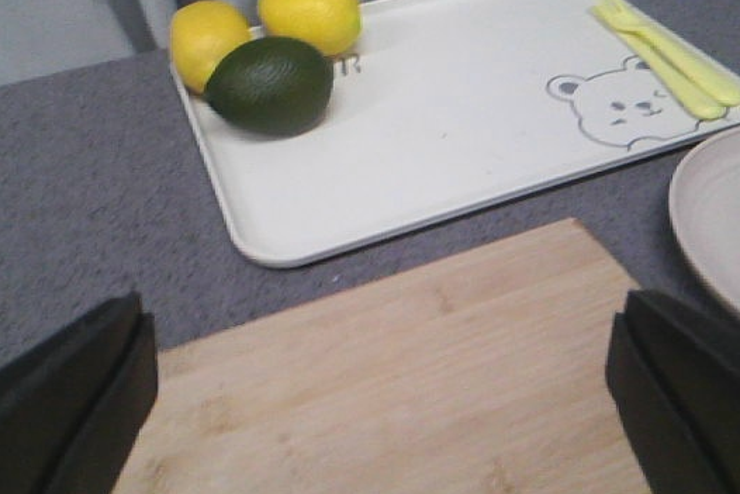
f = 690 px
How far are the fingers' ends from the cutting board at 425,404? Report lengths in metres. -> 0.204 metres
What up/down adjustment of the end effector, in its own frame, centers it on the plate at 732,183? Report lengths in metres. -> down 0.079 metres
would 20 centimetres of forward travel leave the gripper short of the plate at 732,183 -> yes
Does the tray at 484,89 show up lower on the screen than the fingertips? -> no
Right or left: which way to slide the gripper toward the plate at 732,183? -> right
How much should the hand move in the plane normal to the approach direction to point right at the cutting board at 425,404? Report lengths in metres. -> right 0.023 metres, down 0.129 metres
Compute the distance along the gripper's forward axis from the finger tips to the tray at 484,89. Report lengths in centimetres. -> 39.4 centimetres
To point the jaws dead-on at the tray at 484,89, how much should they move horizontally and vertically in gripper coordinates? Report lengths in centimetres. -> right 8.1 centimetres, down 4.2 centimetres
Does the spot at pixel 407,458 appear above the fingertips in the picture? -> no
